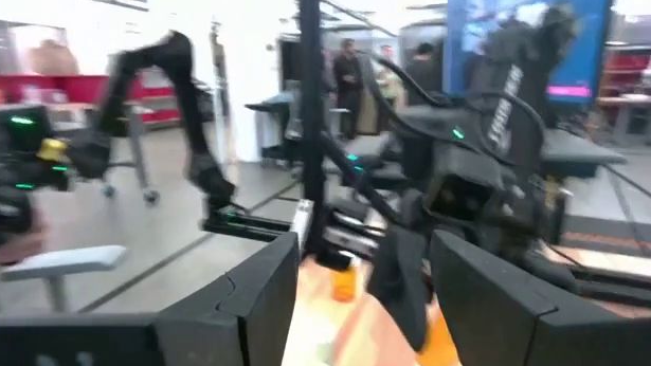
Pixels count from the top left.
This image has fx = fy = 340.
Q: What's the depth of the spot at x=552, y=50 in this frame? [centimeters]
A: approximately 40.9 cm
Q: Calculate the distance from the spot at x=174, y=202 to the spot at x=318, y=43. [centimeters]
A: approximately 307.6 cm
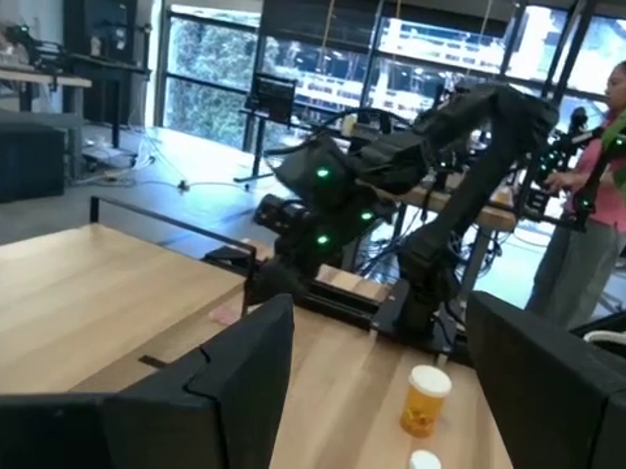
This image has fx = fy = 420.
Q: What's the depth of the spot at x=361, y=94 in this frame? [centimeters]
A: approximately 429.9 cm
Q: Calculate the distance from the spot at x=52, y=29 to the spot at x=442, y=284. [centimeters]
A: approximately 422.8 cm
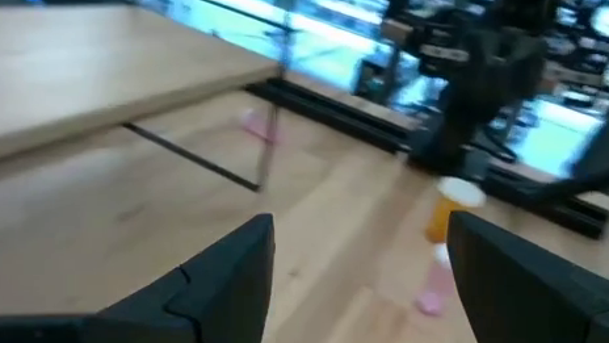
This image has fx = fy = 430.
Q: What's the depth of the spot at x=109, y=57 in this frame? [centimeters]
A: approximately 31.8 cm
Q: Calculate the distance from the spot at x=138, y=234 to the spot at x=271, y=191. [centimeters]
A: approximately 15.5 cm
